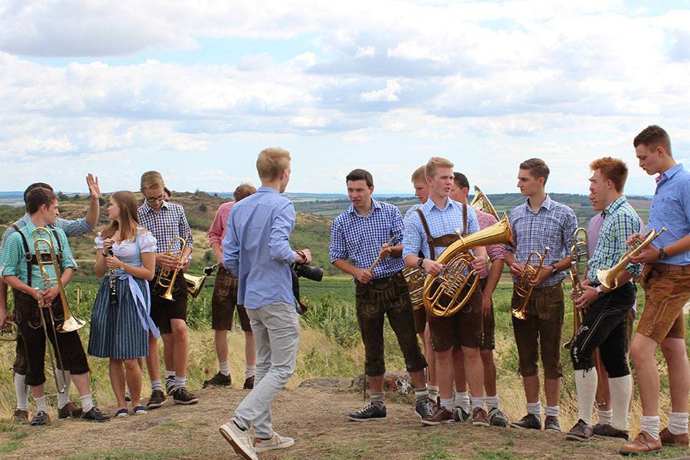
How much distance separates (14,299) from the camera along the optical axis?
8.29 meters

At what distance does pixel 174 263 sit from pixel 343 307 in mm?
9873

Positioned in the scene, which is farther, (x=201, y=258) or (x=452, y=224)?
(x=201, y=258)

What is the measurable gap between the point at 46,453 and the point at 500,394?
5332 mm

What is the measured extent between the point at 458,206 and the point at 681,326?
212 centimetres

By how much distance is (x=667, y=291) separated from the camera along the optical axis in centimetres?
646

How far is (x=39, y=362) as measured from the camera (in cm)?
839

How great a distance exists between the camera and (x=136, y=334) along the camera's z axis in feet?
27.1

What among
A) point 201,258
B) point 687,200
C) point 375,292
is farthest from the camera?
point 201,258

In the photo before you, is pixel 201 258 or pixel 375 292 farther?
pixel 201 258

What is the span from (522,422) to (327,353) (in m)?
6.99

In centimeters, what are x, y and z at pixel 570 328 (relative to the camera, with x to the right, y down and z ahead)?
(349, 152, 1329)

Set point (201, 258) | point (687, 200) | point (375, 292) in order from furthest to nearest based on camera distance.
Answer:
point (201, 258) > point (375, 292) > point (687, 200)

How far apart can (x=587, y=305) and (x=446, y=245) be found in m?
1.31

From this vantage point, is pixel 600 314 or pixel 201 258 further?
pixel 201 258

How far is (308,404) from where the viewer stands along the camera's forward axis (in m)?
9.03

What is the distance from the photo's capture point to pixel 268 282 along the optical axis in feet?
22.3

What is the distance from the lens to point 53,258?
824 cm

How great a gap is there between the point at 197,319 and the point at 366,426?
36.1ft

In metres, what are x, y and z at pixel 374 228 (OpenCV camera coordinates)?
(0.27, -0.01, 7.74)

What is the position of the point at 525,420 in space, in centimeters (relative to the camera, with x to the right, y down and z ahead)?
(158, 166, 754)

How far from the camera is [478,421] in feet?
24.6

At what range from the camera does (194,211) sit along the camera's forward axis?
91.9 ft
